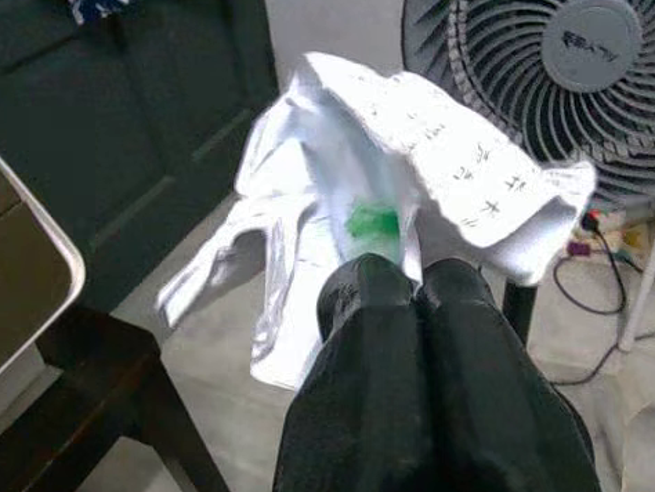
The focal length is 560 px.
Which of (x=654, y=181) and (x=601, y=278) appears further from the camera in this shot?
(x=601, y=278)

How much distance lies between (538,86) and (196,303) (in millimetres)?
352

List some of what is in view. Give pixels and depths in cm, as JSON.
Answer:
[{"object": "crumpled white wrapper", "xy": [375, 192], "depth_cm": 11.8}]

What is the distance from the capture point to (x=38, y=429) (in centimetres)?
48.3

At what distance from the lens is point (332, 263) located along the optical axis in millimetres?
125

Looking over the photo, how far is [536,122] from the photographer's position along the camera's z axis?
0.401 meters

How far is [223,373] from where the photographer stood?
1.020m

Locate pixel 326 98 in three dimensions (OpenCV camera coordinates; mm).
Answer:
(0, -33, 128)

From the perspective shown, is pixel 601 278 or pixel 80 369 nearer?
pixel 80 369

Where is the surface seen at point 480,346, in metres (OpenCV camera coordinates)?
(0.019, 0.013, 0.069)

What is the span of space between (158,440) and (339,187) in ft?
1.840

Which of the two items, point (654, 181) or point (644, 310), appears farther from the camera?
point (644, 310)

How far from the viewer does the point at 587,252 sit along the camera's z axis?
1122 mm

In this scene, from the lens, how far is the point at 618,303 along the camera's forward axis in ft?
3.352

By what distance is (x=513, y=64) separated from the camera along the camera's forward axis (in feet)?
1.270

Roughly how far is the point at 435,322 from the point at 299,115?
2.79 inches

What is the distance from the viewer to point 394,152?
107mm
